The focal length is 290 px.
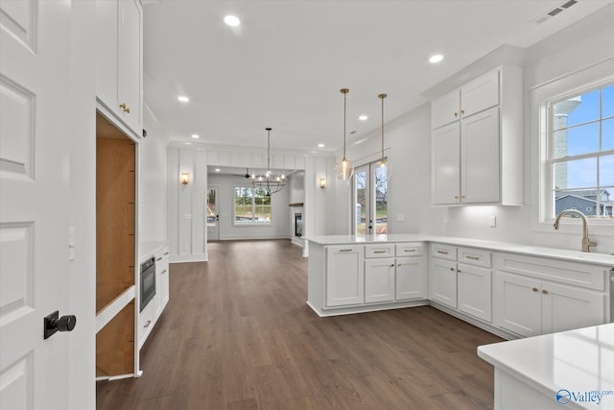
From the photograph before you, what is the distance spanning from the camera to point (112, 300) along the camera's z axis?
6.79ft

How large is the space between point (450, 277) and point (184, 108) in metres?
4.59

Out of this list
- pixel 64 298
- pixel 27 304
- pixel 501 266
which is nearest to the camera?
pixel 27 304

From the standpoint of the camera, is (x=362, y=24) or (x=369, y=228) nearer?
(x=362, y=24)

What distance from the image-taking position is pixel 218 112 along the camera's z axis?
4934 millimetres

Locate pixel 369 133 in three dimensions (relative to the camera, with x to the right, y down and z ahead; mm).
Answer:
(1361, -1537, 6312)

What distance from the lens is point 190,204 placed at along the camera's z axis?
23.2 feet

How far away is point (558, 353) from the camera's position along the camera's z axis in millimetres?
789

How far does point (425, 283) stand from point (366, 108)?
285 cm

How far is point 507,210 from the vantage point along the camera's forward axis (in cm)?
333

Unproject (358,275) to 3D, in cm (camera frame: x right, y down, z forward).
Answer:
(63, 86, 359)

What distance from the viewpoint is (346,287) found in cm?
354

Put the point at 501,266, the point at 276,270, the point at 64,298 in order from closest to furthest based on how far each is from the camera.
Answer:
the point at 64,298 → the point at 501,266 → the point at 276,270

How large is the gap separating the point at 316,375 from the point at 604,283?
2.20 metres

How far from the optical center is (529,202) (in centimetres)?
311

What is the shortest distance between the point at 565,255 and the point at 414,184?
2.61m

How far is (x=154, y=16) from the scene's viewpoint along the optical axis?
2527 mm

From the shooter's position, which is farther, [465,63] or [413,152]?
[413,152]

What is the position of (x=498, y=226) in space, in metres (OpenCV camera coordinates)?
(2.26, 0.25, 3.44)

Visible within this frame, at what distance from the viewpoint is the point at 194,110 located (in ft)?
15.9

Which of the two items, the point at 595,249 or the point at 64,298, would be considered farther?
the point at 595,249

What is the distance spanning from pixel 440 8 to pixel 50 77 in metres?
2.71

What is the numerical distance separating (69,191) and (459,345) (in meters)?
3.17
